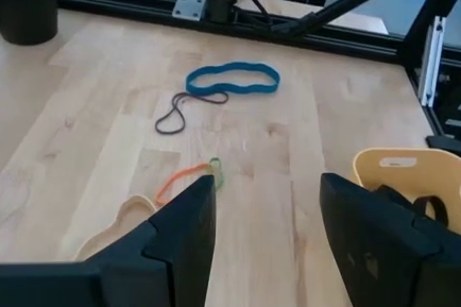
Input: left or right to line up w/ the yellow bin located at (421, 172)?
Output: right
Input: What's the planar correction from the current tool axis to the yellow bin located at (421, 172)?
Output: right 20.7 cm and down 13.3 cm
